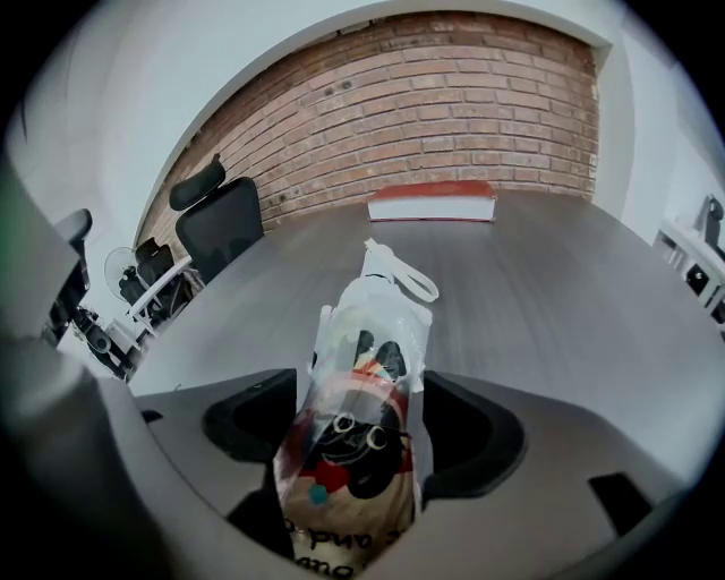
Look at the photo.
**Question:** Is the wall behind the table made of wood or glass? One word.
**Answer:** Brick

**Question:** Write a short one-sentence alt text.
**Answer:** A gripper holds an item in clear plastic with a cartoon face on it above a gray table.

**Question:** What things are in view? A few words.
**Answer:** Wrapped item, red book, table, chairs, brick wall

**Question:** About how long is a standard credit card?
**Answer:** A standard credit card is about 8.6 centimeters long.

**Question:** Please report the distance between the lens and the spot at [410, 162].
**Answer:** 57.5 centimeters

**Question:** What distance is the black chair located at [222, 221] from the camera at?
**Answer:** 65.3 centimeters

**Question:** Which is the far one, the red book located at [432, 201] or the spot at [420, 169]?
**Answer:** the spot at [420, 169]

